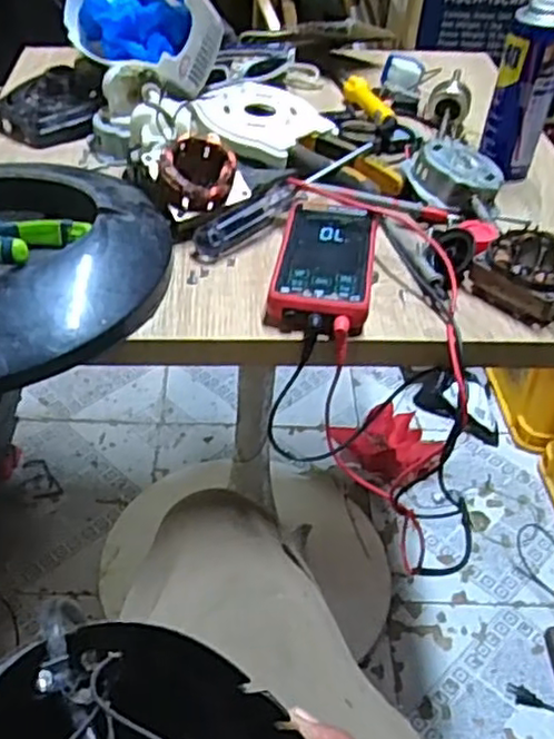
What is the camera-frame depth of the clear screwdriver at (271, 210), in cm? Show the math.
Edge pixels: (195, 257), (370, 143)
Physical span across the view ≈ 18.3 cm
Apparent span = sqrt((370 - 195)^2 + (257 - 143)^2) = 209 px
Focal length ≈ 750 px
Distance = focal length * physical span / apparent span = 750 * 18.3 / 209 = 65.7 cm
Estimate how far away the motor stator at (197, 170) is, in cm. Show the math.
Edge pixels: (156, 170), (237, 170)
Physical span across the view ≈ 6.8 cm
Apparent span = 237 - 156 = 81 px
Distance = focal length * physical span / apparent span = 750 * 6.8 / 81 = 63.0 cm
